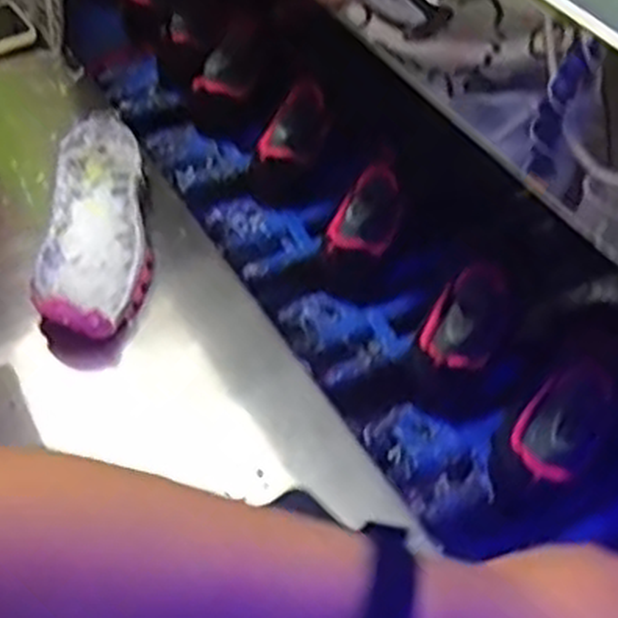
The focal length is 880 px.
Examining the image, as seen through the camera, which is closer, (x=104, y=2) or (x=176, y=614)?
(x=176, y=614)

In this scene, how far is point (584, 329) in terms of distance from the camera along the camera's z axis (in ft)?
2.262

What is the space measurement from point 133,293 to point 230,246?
15.3 centimetres

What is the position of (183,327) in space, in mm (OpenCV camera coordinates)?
(-104, 16, 724)

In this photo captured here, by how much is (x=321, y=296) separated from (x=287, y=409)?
16.5 centimetres

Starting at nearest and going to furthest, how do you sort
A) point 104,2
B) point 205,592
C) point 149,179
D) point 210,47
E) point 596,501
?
point 205,592 → point 596,501 → point 149,179 → point 210,47 → point 104,2

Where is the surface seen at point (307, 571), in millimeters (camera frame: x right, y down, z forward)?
(-1, 102, 338)

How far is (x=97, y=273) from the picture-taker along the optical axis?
739 mm

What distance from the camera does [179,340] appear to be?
0.718 meters

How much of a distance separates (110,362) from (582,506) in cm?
38.3

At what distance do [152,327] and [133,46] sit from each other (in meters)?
0.448

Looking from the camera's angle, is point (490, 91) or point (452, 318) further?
point (490, 91)

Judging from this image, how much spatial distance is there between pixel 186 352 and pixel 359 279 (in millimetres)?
220

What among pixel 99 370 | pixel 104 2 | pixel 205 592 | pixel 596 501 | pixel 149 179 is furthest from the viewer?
pixel 104 2

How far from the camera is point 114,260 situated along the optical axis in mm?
756

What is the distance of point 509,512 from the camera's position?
2.127 feet

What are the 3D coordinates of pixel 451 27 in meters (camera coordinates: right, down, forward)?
(0.172, -0.341, 1.085)

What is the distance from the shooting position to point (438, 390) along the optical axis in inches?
28.06

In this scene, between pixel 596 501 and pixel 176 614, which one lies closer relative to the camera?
pixel 176 614

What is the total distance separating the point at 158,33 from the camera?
99.8 centimetres

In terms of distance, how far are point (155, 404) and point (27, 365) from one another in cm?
11.1

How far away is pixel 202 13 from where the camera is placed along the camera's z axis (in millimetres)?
953

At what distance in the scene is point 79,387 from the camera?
704 mm
